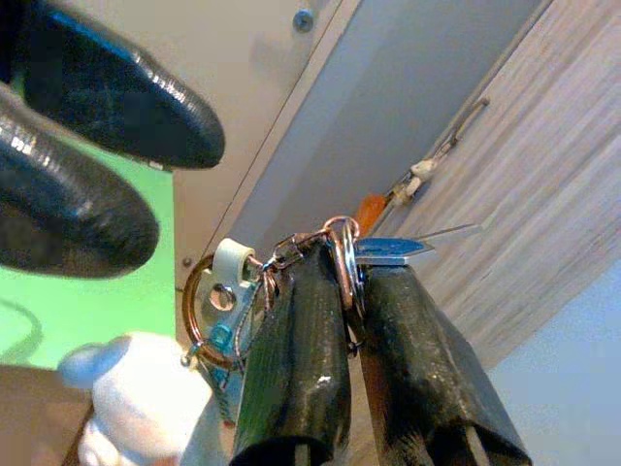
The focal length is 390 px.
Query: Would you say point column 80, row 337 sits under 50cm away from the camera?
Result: yes
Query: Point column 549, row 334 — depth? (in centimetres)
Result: 31.5cm
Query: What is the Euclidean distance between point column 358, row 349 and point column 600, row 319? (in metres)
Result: 0.297m
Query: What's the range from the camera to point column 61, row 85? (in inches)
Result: 4.0in
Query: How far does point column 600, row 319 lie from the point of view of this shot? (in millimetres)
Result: 287mm
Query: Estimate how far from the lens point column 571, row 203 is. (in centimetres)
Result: 52.1cm
